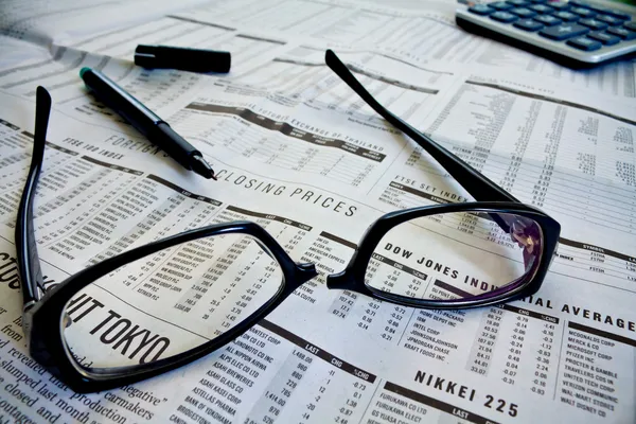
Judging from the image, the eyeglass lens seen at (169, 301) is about 6.0 centimetres long.
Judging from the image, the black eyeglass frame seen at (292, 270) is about 14.0 centimetres long.
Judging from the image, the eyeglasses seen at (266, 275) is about 15.0 centimetres long.
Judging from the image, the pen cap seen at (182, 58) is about 4.4 centimetres long.
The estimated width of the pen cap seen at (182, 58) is 1.0 centimetres.
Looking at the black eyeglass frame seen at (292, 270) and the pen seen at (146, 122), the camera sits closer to the black eyeglass frame.
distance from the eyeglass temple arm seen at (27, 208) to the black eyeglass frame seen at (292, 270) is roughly 8.8 centimetres
